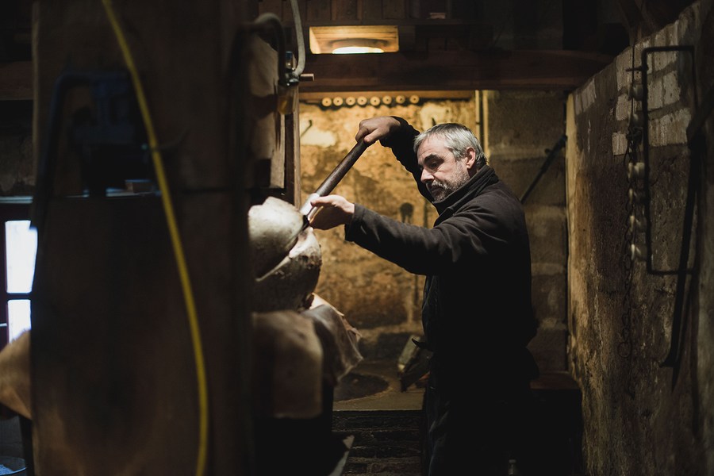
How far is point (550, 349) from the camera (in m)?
4.01
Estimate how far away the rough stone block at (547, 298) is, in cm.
401.2
